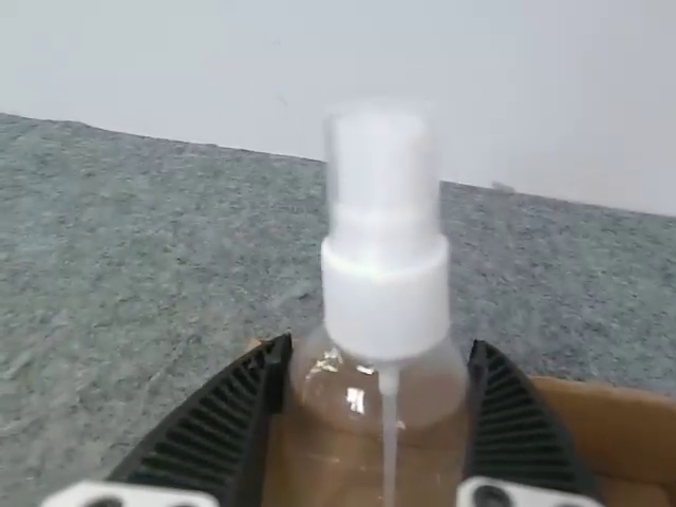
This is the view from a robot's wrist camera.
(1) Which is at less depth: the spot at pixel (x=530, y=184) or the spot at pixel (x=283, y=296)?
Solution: The spot at pixel (x=283, y=296).
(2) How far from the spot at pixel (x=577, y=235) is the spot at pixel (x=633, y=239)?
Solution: 0.031 metres.
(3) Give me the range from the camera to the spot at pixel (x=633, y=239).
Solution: 0.273 metres.
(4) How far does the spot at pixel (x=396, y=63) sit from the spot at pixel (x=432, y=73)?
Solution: 0.021 metres.
